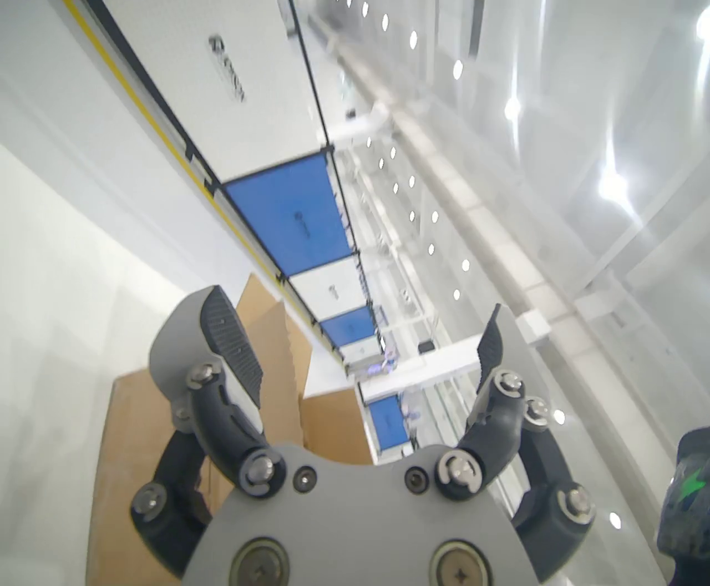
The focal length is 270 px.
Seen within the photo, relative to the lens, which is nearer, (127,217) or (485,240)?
(127,217)

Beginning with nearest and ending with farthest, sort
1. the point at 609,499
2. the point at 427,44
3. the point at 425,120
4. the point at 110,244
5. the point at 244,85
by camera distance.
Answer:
the point at 110,244, the point at 244,85, the point at 609,499, the point at 427,44, the point at 425,120

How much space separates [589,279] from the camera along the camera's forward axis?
220.43 inches

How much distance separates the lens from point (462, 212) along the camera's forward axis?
7.75 metres

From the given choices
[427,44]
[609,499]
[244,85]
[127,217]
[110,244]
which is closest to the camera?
[110,244]

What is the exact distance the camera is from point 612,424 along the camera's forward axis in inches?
196.70

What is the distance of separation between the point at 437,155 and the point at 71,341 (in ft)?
32.64

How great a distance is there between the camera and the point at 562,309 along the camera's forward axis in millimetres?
6064

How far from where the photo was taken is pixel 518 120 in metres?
6.03

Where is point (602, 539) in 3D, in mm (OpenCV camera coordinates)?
(5802, 5991, 5542)

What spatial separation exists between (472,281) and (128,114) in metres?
8.38

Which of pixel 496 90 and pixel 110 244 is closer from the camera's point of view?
pixel 110 244

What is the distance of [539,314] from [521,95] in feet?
16.47

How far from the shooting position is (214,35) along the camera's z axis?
154.9 cm

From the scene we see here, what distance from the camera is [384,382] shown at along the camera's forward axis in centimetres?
710.5

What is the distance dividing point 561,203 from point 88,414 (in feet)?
24.66

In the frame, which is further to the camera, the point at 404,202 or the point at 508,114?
the point at 404,202

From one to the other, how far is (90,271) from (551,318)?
742.5 centimetres

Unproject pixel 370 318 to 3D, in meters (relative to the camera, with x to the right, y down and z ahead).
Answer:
(0.157, 0.481, 4.964)

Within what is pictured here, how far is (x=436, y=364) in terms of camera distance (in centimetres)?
696.7

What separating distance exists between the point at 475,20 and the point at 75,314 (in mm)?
9310

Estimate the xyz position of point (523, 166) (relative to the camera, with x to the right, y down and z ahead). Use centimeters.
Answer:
(393.2, -307.9, 631.3)

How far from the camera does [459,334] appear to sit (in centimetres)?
826.9
